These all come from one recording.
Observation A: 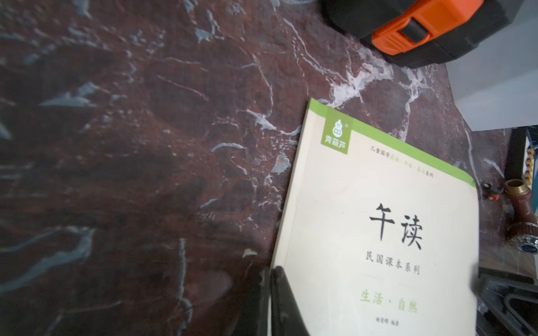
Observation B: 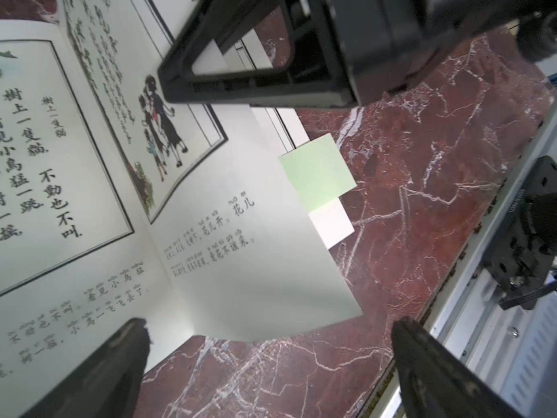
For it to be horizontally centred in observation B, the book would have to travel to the right.
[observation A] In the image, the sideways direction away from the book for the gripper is left.
